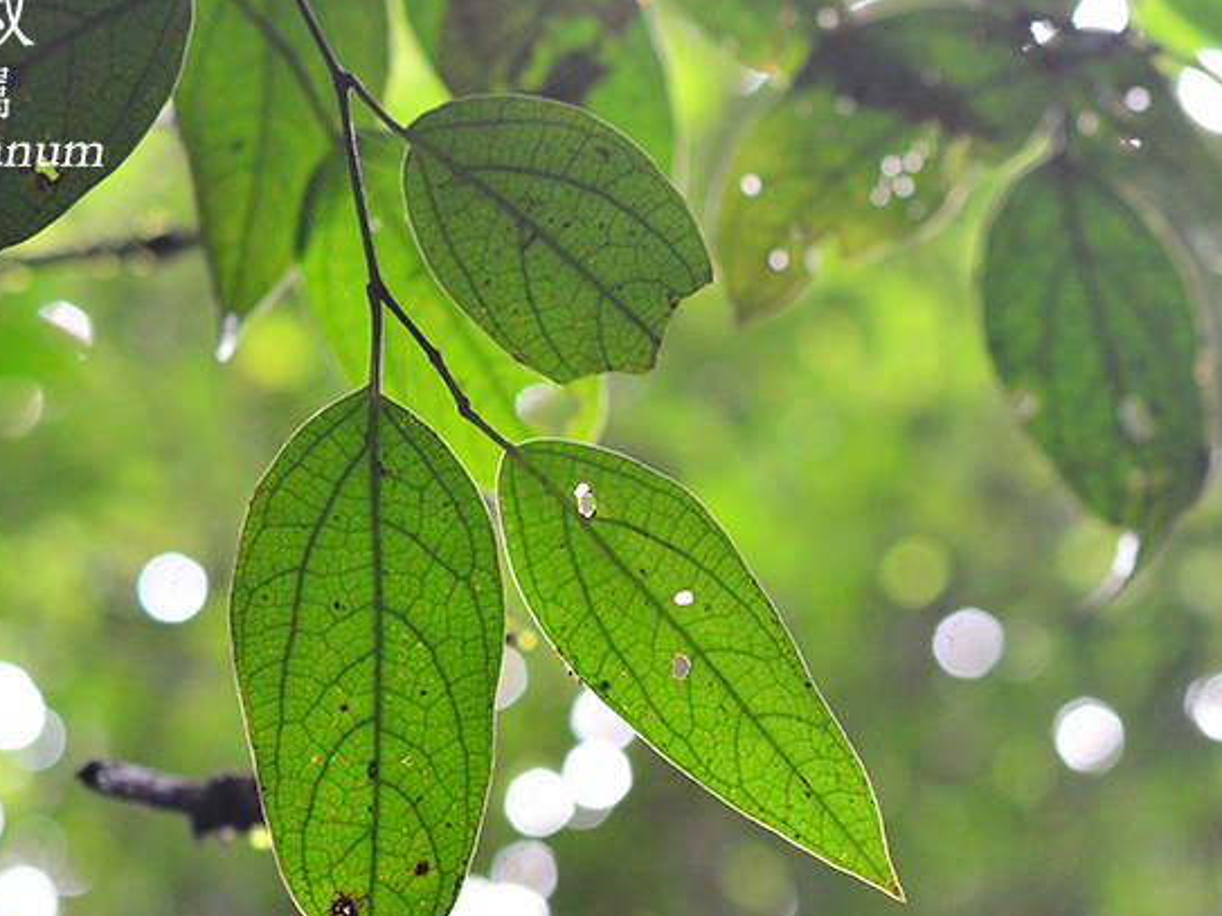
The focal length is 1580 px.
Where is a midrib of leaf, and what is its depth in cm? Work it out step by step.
Pixel: (701, 656)
Edges: (516, 448), (899, 899)
Apparent size = sqrt((899 - 516)^2 + (899 - 448)^2) = 592 px
Real size: about 8.8 cm
Distance from the camera = focal length * real size / apparent size = 1580 * 8.8 / 592 = 23.5 cm
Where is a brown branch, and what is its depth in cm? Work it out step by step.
Pixel: (181, 795)
Edges: (77, 770), (259, 811)
Apparent size = sqrt((259 - 77)^2 + (811 - 770)^2) = 187 px
Real size: about 3.6 cm
Distance from the camera = focal length * real size / apparent size = 1580 * 3.6 / 187 = 30.4 cm
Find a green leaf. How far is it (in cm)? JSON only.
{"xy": [372, 687], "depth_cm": 22.5}
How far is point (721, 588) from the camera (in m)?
0.231
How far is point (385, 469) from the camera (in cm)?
23.0
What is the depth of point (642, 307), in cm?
24.2
